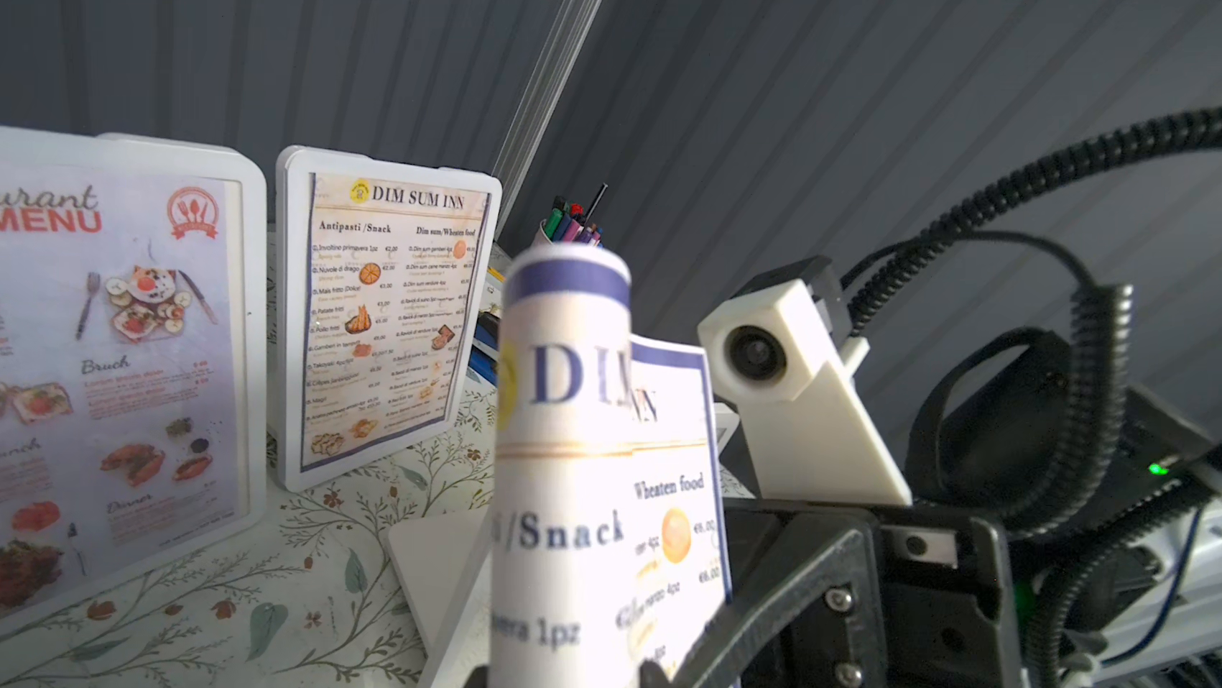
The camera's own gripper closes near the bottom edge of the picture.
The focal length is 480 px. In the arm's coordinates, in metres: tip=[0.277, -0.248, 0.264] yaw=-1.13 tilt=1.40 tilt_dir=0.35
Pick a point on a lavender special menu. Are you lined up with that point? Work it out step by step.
Lavender special menu: at (57, 441)
Where the gripper would land if lowered straight down: (563, 685)
Error right in the picture ~ -0.176 m
Error up in the picture ~ 0.114 m
Picture right, in the arm's axes = (cos(yaw), sin(yaw)) = (cos(-1.13), sin(-1.13)) = (0.427, -0.904)
Picture up, in the arm's axes = (-sin(yaw), cos(yaw)) = (0.904, 0.427)
Move = error right * picture right + error up * picture up = -0.176 * (0.427, -0.904) + 0.114 * (0.904, 0.427) = (0.028, 0.208) m
Target = tip + move = (0.277, -0.248) + (0.028, 0.208) = (0.305, -0.040) m
Distance to move = sqrt(0.028**2 + 0.208**2) = 0.210 m
Lined up (within 0.02 m)? 0.210 >= 0.02, so no
